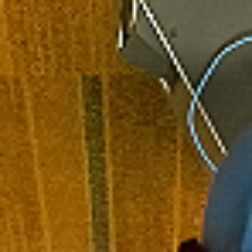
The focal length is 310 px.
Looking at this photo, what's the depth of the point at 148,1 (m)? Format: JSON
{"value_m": 0.360}
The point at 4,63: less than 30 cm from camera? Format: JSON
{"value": false}
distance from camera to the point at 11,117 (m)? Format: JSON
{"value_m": 0.741}
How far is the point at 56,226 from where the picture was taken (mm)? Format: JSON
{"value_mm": 852}
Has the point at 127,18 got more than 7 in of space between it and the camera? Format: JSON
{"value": true}
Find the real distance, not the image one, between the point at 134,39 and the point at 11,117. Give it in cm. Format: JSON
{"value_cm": 46.2}
